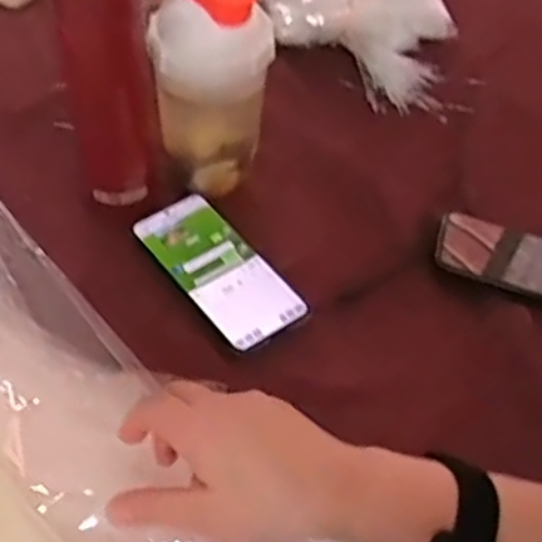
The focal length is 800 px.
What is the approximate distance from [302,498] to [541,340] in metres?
0.325

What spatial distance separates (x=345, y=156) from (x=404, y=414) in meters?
0.282

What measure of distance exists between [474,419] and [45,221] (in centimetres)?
39.0

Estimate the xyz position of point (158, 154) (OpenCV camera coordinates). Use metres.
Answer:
(-0.100, -0.102, 0.709)

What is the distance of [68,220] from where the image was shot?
0.698 m

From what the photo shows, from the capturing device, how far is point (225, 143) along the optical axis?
68.4cm

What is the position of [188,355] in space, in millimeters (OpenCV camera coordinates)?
(-63, 65, 605)

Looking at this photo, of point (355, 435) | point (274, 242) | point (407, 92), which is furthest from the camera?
point (407, 92)

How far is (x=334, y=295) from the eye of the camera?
0.672m

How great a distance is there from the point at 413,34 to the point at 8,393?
2.084 ft

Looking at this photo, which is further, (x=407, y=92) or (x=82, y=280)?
(x=407, y=92)

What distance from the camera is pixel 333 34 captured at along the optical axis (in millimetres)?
903

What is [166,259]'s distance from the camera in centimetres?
67.6

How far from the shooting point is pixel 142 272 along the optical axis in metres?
0.663

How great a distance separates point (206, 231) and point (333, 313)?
133 millimetres

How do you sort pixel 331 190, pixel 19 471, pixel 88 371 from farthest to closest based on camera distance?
pixel 331 190, pixel 88 371, pixel 19 471

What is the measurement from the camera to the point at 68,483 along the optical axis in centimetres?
45.8

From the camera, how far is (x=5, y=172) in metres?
0.724

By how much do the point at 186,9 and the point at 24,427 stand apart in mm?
332

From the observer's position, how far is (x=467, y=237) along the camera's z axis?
71.9cm

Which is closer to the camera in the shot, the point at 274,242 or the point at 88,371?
the point at 88,371

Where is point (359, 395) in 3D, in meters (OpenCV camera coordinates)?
(0.068, 0.097, 0.620)

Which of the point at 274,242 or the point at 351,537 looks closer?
the point at 351,537
